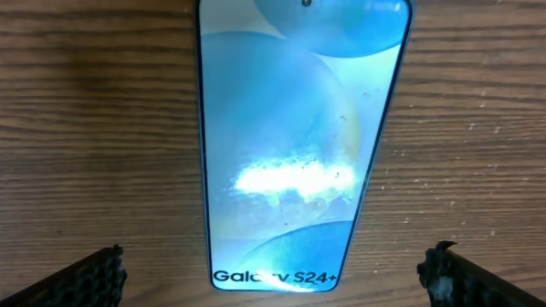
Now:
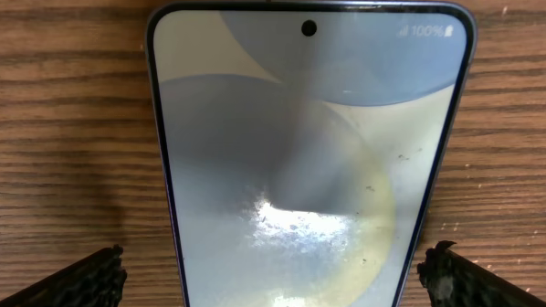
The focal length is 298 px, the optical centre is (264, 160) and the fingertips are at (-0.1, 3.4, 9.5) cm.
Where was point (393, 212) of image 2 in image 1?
[359, 138]
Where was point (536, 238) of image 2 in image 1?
[457, 163]
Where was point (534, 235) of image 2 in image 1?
[456, 160]
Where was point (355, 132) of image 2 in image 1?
[334, 75]
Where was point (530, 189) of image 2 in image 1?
[454, 125]
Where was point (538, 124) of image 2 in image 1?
[459, 77]
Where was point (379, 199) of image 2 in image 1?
[349, 127]
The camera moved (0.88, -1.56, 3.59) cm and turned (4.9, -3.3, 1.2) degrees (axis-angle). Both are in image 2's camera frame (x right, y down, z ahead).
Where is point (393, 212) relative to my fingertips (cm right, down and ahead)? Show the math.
Match in image 1: (359, 138)
Lens distortion: small
Corrected for the turn = (359, 138) rotated by (-4.9, 3.3, -1.2) degrees = (378, 161)
Shift in y = 161 - 212 = -51 px
Pixels from centre = 161 - 160 = 1 px
Depth = (focal length * move down - pixels from centre * move ahead) / shift = (298 * (-1.56) - 1 * 3.59) / (-51) = (-464.88 - 3.59) / (-51) = -468.47 / (-51) = 9.2 cm
Right of the camera = (x - centre x) * depth / focal length = (393 - 264) * 9.2 / 298 = 4.0 cm
Down from the camera = (y - centre y) * depth / focal length = (212 - 160) * 9.2 / 298 = 1.6 cm
Offset = (right, down, depth) - fingertips = (4.0, 1.6, 9.2) - (-0.1, 3.4, 9.5) = (4.1, -1.8, -0.3) cm
If I closed now, would that point be between the fingertips? maybe
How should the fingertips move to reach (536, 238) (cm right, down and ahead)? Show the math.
Match in image 1: (457, 163)
Lens distortion: small
Corrected for the turn = (457, 163) rotated by (-4.9, 3.3, -1.2) degrees = (483, 185)
Shift in x = 483 - 536 = -53 px
Pixels from centre = 483 - 264 = 219 px
Depth = (focal length * move right - pixels from centre * move ahead) / shift = (298 * 0.88 - 219 * 3.59) / (-53) = (262.24 - 786.21) / (-53) = -523.97 / (-53) = 9.9 cm
Right of the camera = (x - centre x) * depth / focal length = (536 - 264) * 9.9 / 298 = 9.0 cm
Down from the camera = (y - centre y) * depth / focal length = (238 - 160) * 9.9 / 298 = 2.6 cm
Offset = (right, down, depth) - fingertips = (9.0, 2.6, 9.9) - (-0.1, 3.4, 9.5) = (9.1, -0.8, 0.4) cm
If I closed now, would that point be between the fingertips? no
